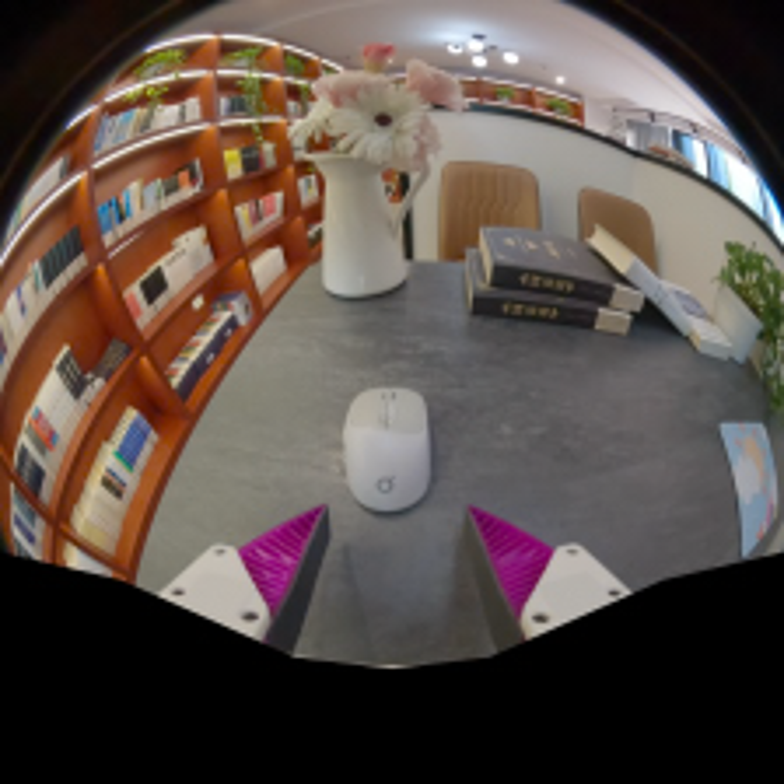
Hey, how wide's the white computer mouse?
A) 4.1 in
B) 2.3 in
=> B
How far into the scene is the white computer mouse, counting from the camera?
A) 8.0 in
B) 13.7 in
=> A
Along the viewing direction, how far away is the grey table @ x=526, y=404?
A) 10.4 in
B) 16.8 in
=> A
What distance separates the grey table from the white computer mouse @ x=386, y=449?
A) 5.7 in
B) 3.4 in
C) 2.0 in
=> A
